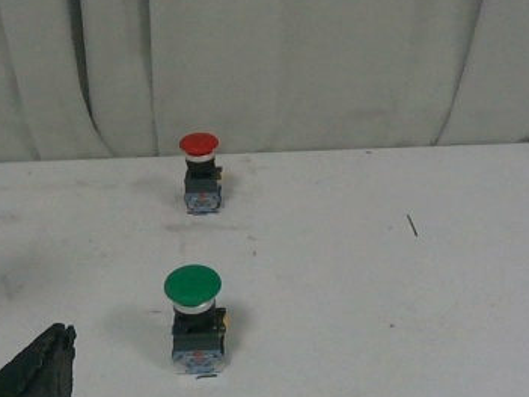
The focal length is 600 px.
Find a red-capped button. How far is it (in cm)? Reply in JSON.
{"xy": [196, 145], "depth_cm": 58.0}
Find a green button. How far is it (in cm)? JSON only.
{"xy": [193, 286], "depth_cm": 39.6}
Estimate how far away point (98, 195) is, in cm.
64.4
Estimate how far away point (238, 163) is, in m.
0.69
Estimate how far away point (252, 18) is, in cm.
60.8
